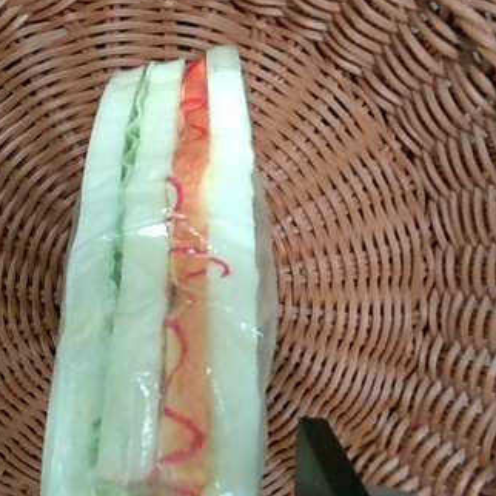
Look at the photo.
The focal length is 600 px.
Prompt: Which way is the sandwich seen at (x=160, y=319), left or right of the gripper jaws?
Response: right

